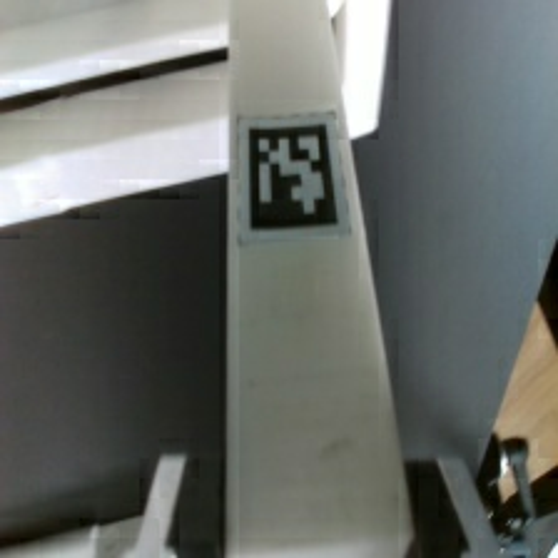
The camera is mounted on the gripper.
1. What's the camera's distance to the surface at column 394, row 178?
Approximately 275mm.
2. Need depth of the surface at column 193, row 98 from the camera.
It's about 210mm away.
3. Say the depth of the surface at column 544, row 432.
About 2401mm from the camera.
4. Length of the straight line joining the surface at column 521, row 394 and the surface at column 544, row 432?
Around 365mm.
5. What depth does the camera see the surface at column 85, row 506 at?
The depth is 401mm.
6. Give the depth of the surface at column 521, row 394 relative to the camera.
It's 2202mm away.
